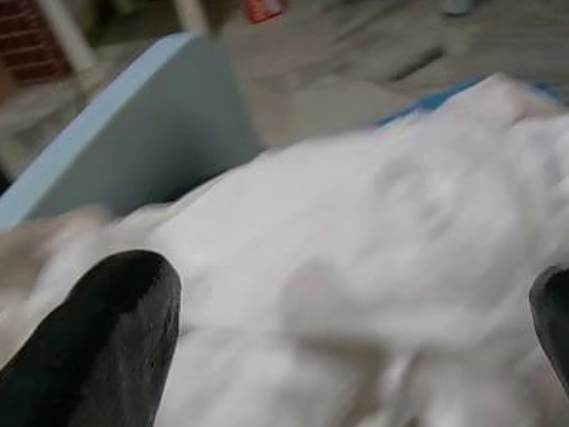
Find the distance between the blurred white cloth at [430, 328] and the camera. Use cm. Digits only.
14.1

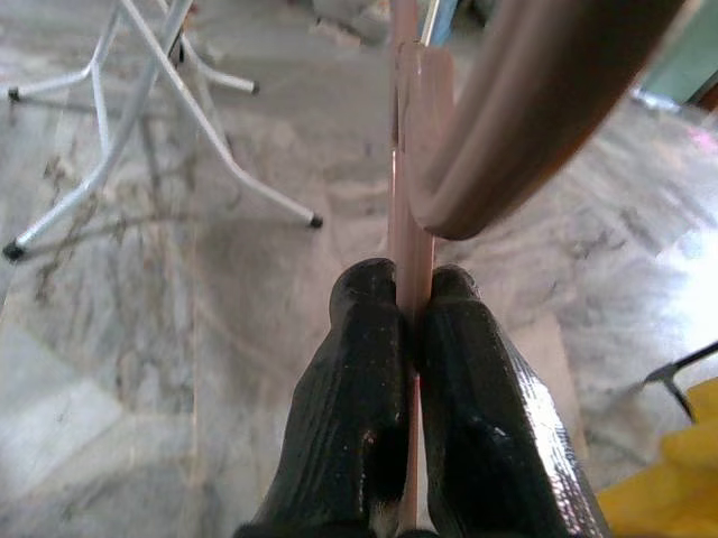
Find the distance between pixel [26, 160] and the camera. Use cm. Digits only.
101.9

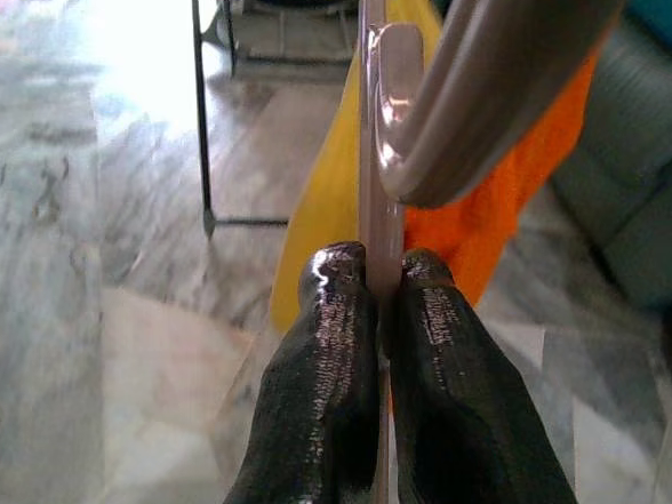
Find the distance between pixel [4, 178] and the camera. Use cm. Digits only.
113.1

